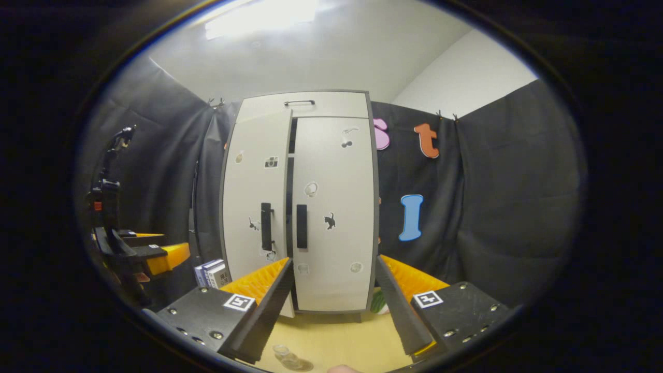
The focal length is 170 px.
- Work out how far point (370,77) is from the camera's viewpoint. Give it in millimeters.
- 1683 millimeters
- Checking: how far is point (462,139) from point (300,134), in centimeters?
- 117.6 centimeters
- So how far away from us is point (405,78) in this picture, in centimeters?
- 158.8 centimeters
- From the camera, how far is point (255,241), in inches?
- 17.1 inches
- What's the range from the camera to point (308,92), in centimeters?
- 54.8 centimeters
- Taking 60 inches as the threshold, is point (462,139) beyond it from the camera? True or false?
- False
